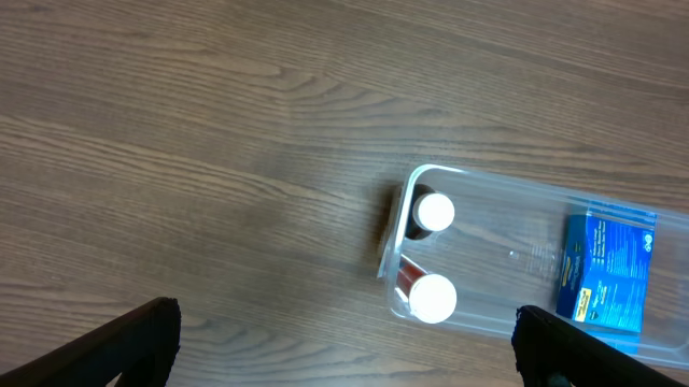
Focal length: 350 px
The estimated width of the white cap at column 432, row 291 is 0.03 m.
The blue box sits 0.37 m from the camera.
